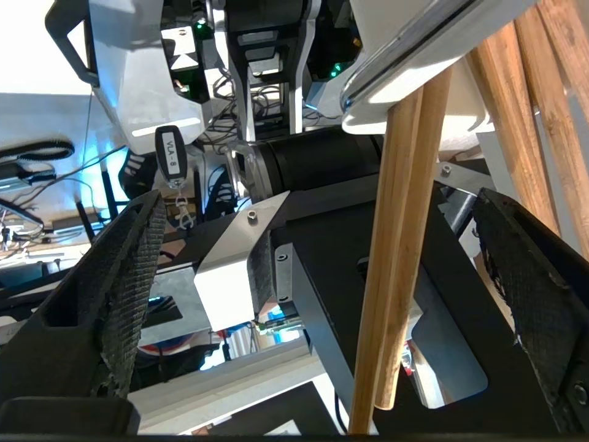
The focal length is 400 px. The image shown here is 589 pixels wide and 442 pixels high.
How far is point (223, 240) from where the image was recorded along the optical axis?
1.218ft

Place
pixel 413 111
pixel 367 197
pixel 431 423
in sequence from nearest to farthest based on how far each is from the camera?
pixel 413 111, pixel 431 423, pixel 367 197

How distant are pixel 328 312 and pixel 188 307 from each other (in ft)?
0.491

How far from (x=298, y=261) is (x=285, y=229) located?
34 millimetres

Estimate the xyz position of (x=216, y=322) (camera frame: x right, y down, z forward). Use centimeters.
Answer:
(-8.5, 11.1, 43.5)

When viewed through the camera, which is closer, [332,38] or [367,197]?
[367,197]

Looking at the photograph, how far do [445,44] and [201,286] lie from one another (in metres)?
0.331

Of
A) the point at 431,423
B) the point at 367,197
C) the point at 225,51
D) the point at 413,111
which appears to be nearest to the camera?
the point at 413,111

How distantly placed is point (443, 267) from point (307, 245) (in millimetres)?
123

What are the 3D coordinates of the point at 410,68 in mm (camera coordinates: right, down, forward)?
(25, -33, 86)

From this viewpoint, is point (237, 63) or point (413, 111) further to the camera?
point (237, 63)

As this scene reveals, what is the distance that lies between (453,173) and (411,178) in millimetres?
361

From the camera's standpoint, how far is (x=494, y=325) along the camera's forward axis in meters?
0.333

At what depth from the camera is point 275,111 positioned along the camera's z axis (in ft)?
2.284

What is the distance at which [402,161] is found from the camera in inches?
3.68

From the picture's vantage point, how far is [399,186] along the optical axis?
0.094 m

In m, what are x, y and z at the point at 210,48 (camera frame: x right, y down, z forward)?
(-0.135, -0.275, 0.637)

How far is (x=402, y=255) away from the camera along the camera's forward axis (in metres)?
0.095

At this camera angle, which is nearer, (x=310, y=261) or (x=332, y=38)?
(x=310, y=261)

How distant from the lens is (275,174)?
43.5 cm

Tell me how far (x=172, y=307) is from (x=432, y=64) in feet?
1.205

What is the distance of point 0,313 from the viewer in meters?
0.336

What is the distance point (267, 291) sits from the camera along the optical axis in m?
0.443
